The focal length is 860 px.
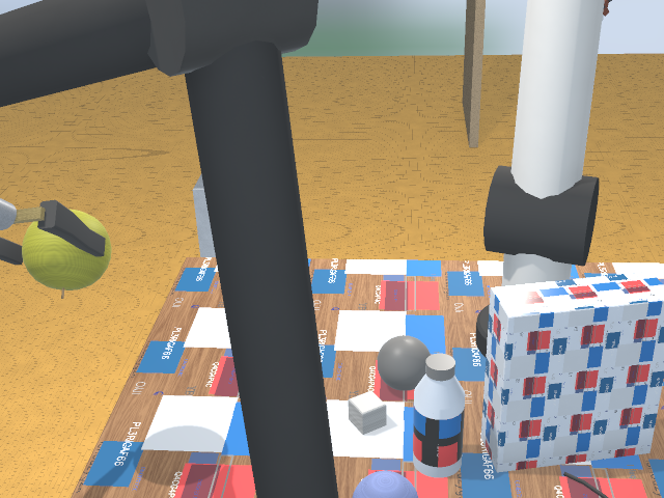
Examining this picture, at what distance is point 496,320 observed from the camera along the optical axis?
0.870 meters

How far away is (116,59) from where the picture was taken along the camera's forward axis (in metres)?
0.400

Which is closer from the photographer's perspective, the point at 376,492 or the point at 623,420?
the point at 376,492

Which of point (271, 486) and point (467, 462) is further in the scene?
point (467, 462)

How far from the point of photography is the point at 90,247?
31.26 inches

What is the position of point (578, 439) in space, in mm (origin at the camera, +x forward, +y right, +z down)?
(916, 261, 202)

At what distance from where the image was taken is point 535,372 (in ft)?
2.839

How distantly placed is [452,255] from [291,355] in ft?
8.425

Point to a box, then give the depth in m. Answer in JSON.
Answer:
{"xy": [575, 369], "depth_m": 0.871}

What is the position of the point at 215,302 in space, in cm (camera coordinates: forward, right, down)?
(124.8, -16.9, 7.7)

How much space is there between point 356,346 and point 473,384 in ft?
0.549

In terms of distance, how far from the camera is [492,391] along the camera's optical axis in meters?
0.909

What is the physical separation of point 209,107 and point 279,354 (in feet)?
0.410

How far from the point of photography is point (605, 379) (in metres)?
0.882

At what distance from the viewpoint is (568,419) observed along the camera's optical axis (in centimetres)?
90.1

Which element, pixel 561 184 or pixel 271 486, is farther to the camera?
pixel 561 184

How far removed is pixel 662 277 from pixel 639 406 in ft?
1.368

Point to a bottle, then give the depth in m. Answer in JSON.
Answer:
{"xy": [438, 419], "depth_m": 0.881}

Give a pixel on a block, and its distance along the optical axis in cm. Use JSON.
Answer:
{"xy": [366, 412], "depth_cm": 97.0}

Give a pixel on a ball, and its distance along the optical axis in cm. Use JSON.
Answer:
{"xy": [403, 362], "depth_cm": 101.3}

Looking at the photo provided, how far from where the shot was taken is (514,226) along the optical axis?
1003mm
